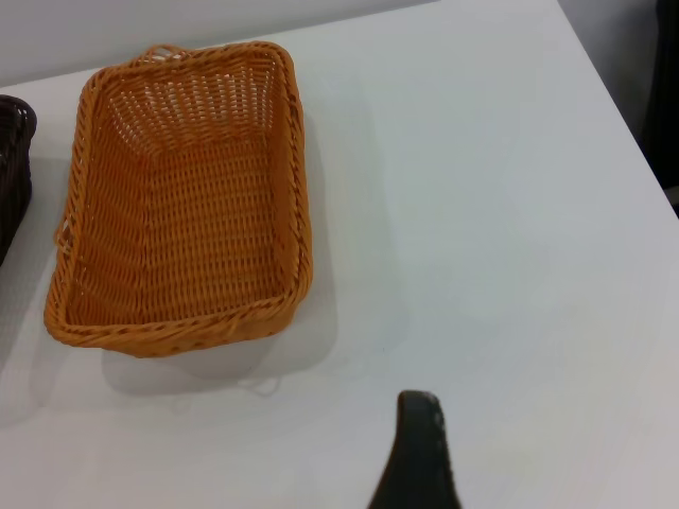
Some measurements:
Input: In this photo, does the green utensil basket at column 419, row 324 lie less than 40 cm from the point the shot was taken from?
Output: can't see any green utensil basket
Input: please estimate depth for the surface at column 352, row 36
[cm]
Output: 70.9 cm
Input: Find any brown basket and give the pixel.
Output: column 180, row 202
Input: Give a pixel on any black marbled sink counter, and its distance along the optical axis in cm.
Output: no black marbled sink counter in view
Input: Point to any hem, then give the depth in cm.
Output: not visible
